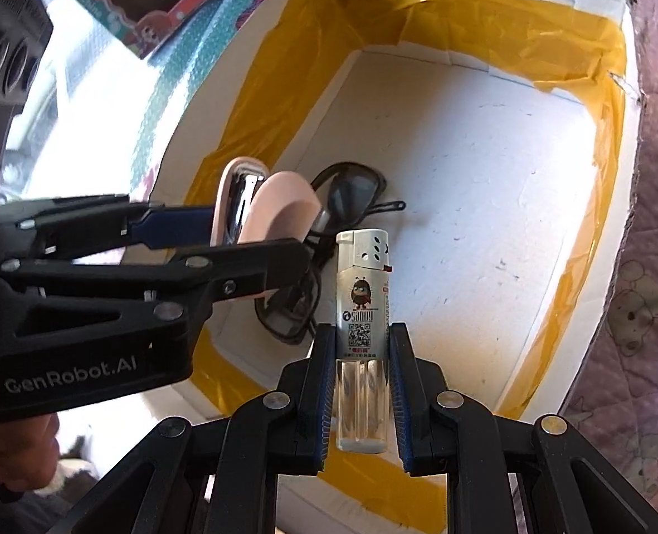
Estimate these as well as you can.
How far from the camera would you say the spot at pixel (x=393, y=480) is in metres?

0.174 m.

What distance separates the spot at pixel (x=454, y=172) from the camera in metres?

0.232 m.

If I'm looking through this camera, how far away is the spot at pixel (x=393, y=125) in metres?

0.258 m.

camera to the spot at pixel (x=79, y=134) longer than camera to the spot at pixel (x=402, y=250)? (Y/N)

Y.

Distance from the spot at pixel (x=491, y=323) to the spot at pixel (x=393, y=480) in metres?

0.118 m.

What distance separates the spot at pixel (x=491, y=323) from the camera in metres?

0.204 m.

Calculate the distance from the spot at pixel (x=393, y=125) to the spot at pixel (x=402, y=250). In metres, please.

0.105 m.

